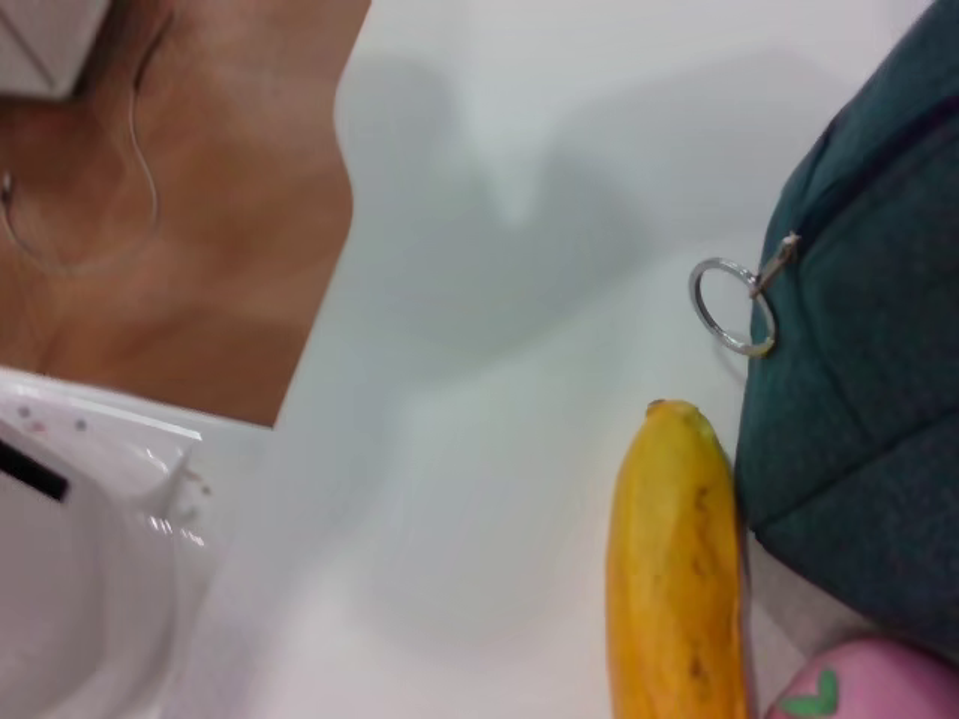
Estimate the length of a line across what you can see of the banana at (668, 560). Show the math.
True size ≈ 3.9 cm
Edge pixels: (606, 564), (741, 557)
Size in the image = √((741 − 606)² + (564 − 557)²) = 135 px
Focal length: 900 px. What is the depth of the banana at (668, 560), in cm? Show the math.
Distance = focal length × true size ÷ size in the image = 900 × 3.9 ÷ 135 = 26.0 cm
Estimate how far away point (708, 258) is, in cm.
33.0
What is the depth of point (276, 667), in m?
0.28
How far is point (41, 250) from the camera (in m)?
1.39
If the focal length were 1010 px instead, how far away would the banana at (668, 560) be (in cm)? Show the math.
Distance = focal length × true size ÷ size in the image = 1010 × 3.9 ÷ 135 = 29.2 cm
